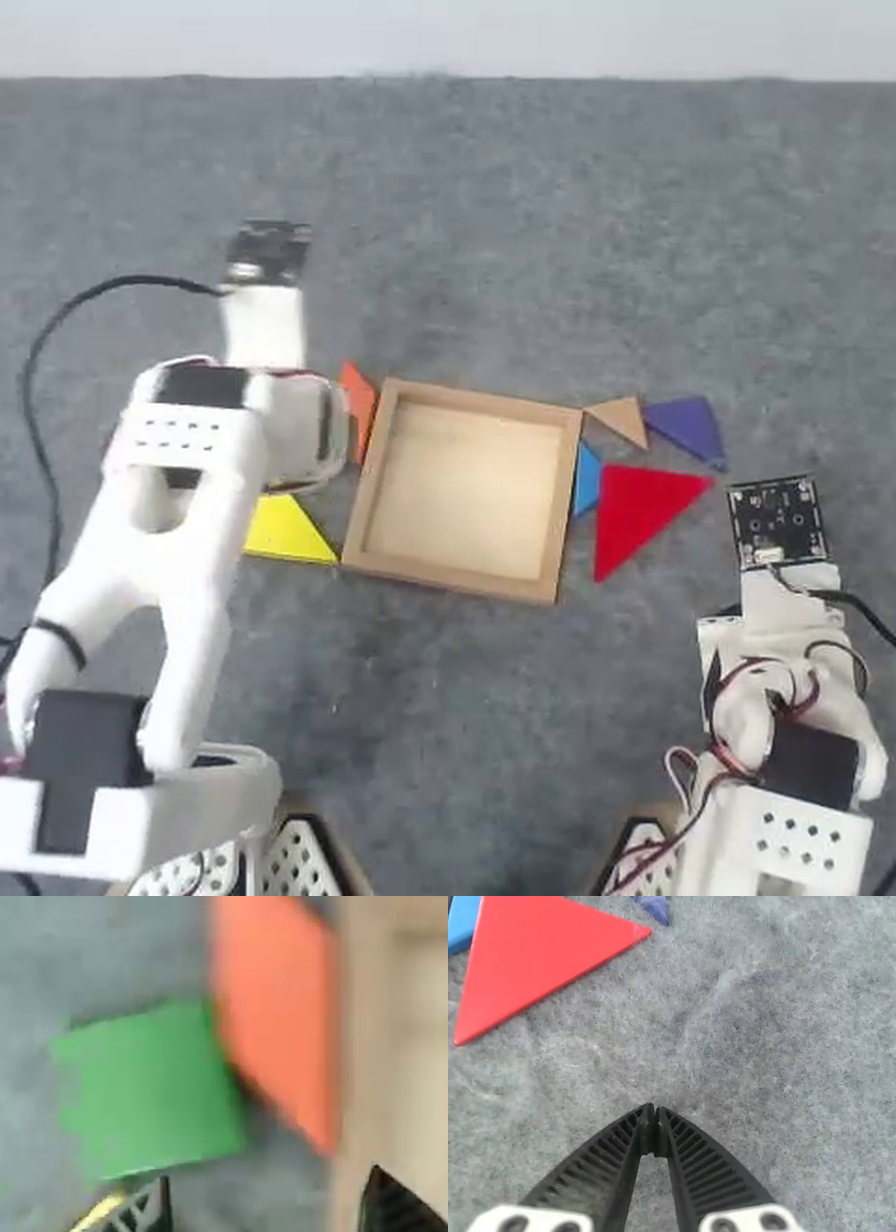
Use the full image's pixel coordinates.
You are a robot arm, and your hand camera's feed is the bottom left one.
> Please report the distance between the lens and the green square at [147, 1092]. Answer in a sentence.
The green square at [147, 1092] is at a depth of 154 mm.
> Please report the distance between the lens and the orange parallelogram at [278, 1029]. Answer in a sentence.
From the look of it, the orange parallelogram at [278, 1029] is 151 mm from the camera.
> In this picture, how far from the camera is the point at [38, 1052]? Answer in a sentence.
The point at [38, 1052] has a depth from the camera of 161 mm.
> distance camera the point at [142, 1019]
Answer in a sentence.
Measured from the camera, the point at [142, 1019] is 153 mm away.
